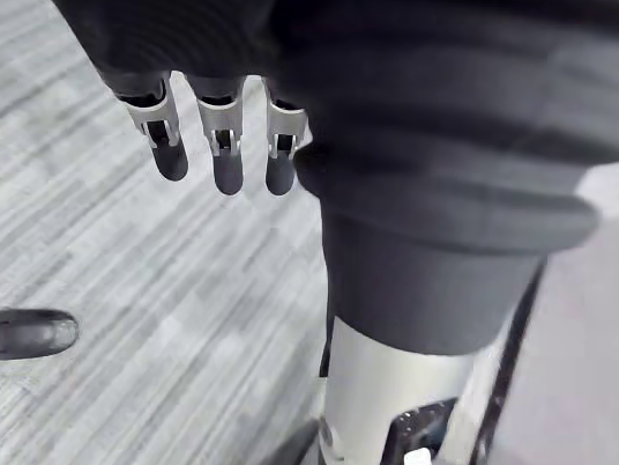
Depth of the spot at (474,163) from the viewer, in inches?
Around 1.9 inches.
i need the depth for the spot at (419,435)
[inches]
Roughly 2.4 inches from the viewpoint.
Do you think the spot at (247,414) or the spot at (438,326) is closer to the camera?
Going with the spot at (438,326).
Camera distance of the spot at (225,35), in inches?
Approximately 2.5 inches.
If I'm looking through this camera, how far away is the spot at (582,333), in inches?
Roughly 45.6 inches.
